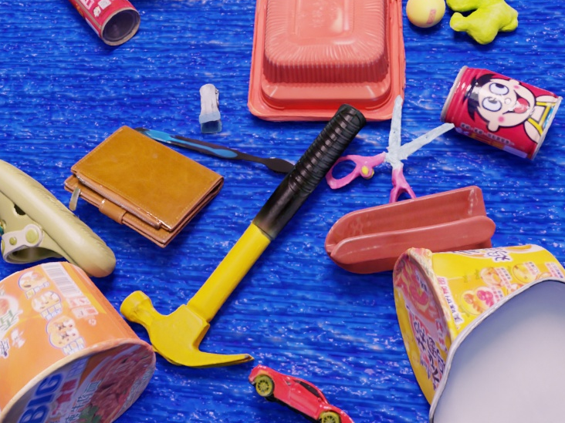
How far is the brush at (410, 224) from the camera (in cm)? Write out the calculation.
Edges: (326, 251), (486, 215)
True size across the line of sight ≈ 14.8 cm
Size in pixels = √((486 − 326)² + (251 − 215)²) = 164 px
Focal length ≈ 710 px
Depth = focal length × true size / size in pixels = 710 × 14.8 / 164 = 64.1 cm
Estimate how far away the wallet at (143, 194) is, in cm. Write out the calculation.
Edges: (78, 160), (191, 219)
True size across the line of sight ≈ 13.0 cm
Size in pixels = √((191 − 78)² + (219 − 160)²) = 127 px
Depth = focal length × true size / size in pixels = 710 × 13.0 / 127 = 72.7 cm
